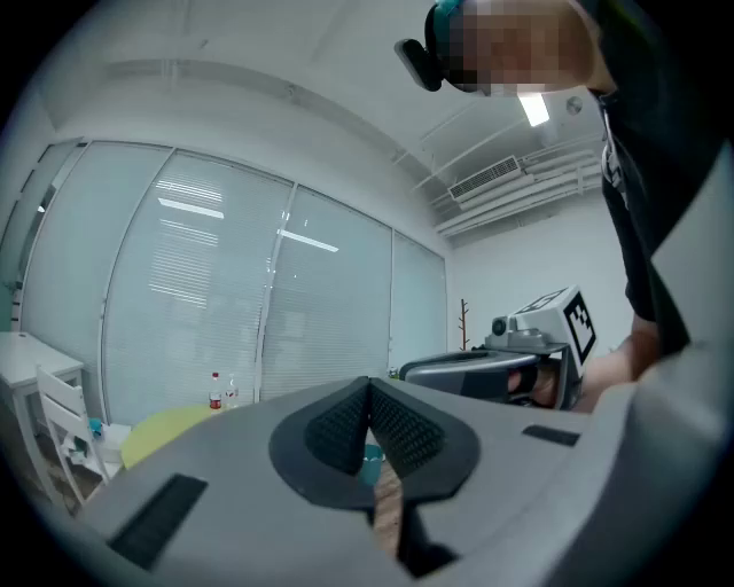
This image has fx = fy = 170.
> Find the depth of point column 251, row 392. In metres, please. No need to be exact.
About 0.9 m.
> Quick one: point column 334, row 133 nearer the lens than point column 326, row 335? Yes or no?
No.
> Which of point column 447, row 236 or point column 322, row 355 is the shorter distance from the camera?
Point column 322, row 355.
> Let me know the depth of point column 270, row 261. In metres, please. No need to be exact.
About 1.1 m.
> Depth reading at point column 289, row 190 (metres)? No need to be exact.
About 1.3 m.
> Compute the norm of the vector from point column 289, row 190 to point column 270, row 261. In metres, please. No need to be exact.
About 0.7 m.
> Find the distance between point column 326, row 335 and point column 447, row 236. In metres, please. No need to be exact.
About 2.4 m.
